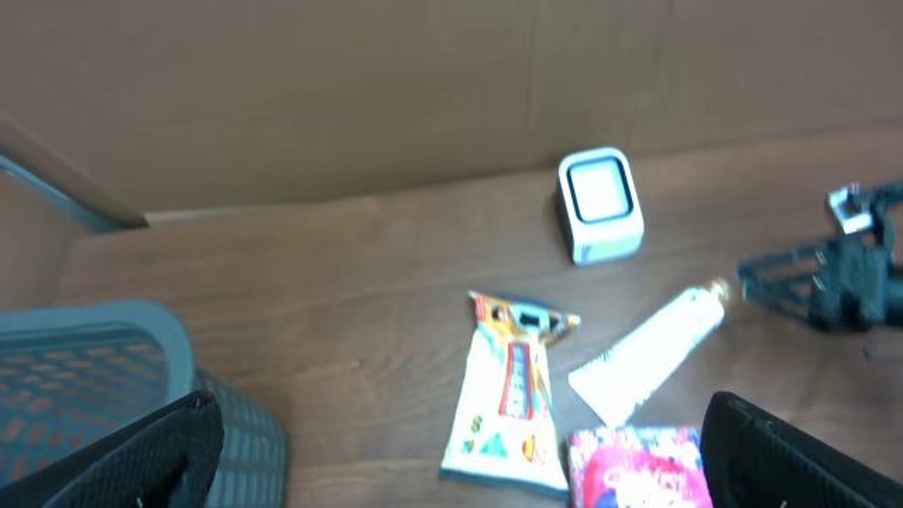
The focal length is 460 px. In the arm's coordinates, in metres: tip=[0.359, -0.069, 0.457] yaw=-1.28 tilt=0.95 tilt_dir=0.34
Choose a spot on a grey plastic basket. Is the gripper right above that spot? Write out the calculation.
Grey plastic basket: pixel (99, 366)
Where the gripper would land: (483, 484)
Gap right in the image ≈ -0.337 m
Gap up in the image ≈ 0.087 m
Image right, in the arm's axes = (cos(yaw), sin(yaw)) = (cos(-1.28), sin(-1.28)) = (0.287, -0.958)
Image up, in the arm's axes = (-sin(yaw), cos(yaw)) = (0.958, 0.287)
Move = gap right · image right + gap up · image up = -0.337 · (0.287, -0.958) + 0.087 · (0.958, 0.287) = (-0.013, 0.348) m
New position = tip + move = (0.359, -0.069) + (-0.013, 0.348) = (0.346, 0.279) m
Length of the move = √((-0.013)² + 0.348²) = 0.348 m
Lined up (within 0.02 m)? 0.348 ≥ 0.02, so no
